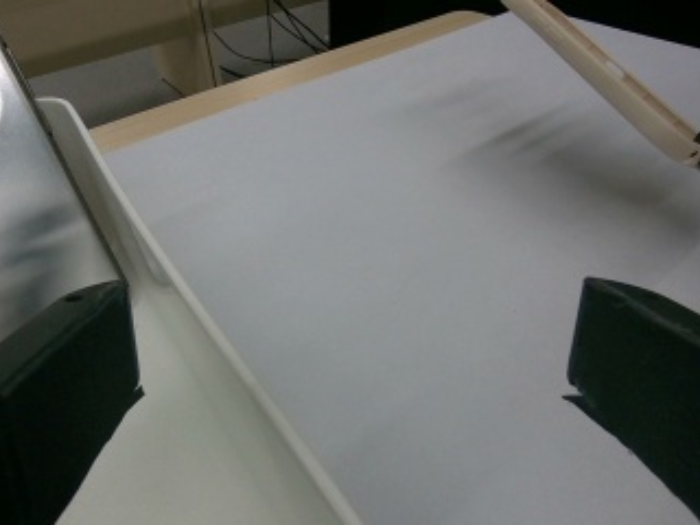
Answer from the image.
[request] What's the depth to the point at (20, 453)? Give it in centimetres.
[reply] 5.8
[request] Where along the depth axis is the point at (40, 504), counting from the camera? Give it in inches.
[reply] 2.4
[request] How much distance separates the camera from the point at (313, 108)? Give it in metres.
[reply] 0.427
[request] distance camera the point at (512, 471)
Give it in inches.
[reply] 7.7
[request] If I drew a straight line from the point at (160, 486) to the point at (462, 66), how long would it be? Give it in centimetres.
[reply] 45.9
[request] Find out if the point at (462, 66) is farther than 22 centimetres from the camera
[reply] Yes
